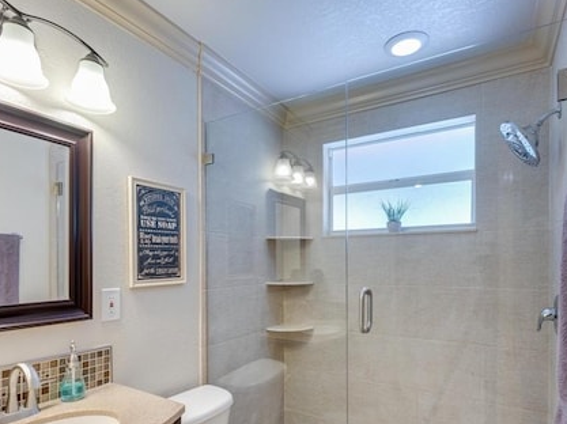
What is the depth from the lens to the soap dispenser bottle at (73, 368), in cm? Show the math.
Opposite edges: (72, 342), (72, 401)
Actual size parallel to the image plane ≈ 21.7 cm
Size in pixels = 401 - 342 = 59 px
Focal length ≈ 340 px
Depth = focal length × actual size / size in pixels = 340 × 21.7 / 59 = 125.1 cm
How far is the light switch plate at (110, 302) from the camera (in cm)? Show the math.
Opposite edges: (110, 288), (110, 321)
Actual size parallel to the image plane ≈ 13.7 cm
Size in pixels = 321 - 288 = 33 px
Depth = focal length × actual size / size in pixels = 340 × 13.7 / 33 = 141.2 cm
